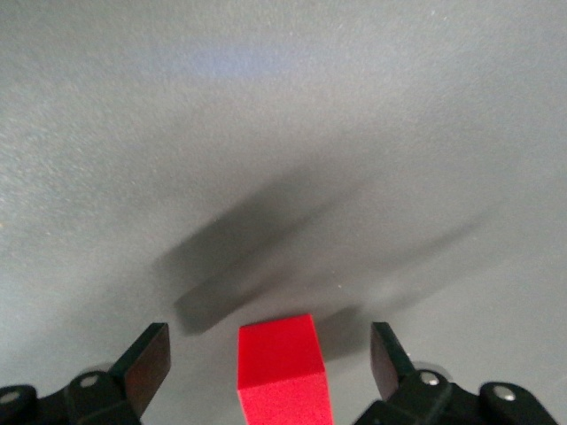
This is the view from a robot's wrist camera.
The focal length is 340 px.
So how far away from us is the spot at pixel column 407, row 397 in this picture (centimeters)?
about 9.5 cm

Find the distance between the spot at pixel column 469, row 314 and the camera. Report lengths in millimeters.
about 176 mm

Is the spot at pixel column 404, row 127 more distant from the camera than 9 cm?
yes

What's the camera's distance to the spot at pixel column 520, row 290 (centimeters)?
about 17.5 cm

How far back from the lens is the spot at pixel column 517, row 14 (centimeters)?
about 12.5 cm

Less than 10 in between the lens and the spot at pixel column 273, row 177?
yes

